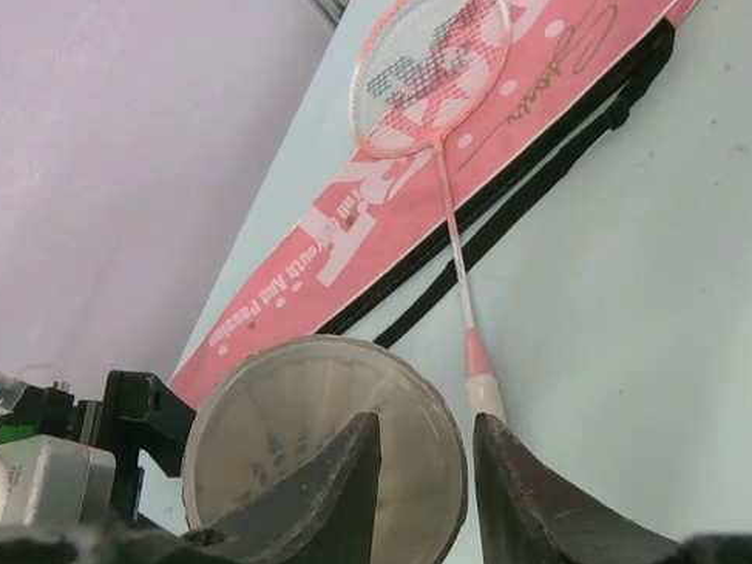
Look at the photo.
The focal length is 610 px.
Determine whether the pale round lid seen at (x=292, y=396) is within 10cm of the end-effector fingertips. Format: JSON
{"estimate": true}
